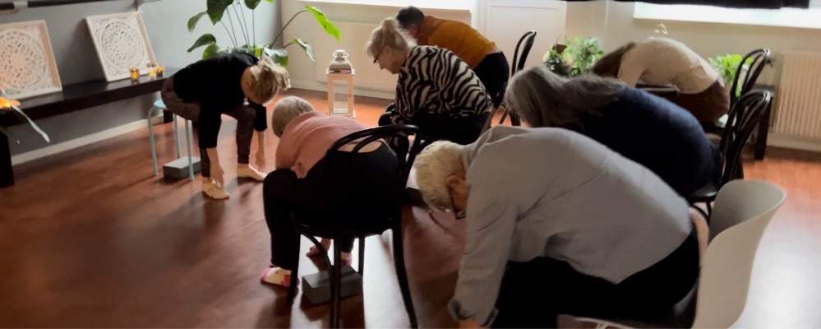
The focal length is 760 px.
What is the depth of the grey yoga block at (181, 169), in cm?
429.3
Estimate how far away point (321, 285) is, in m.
2.87
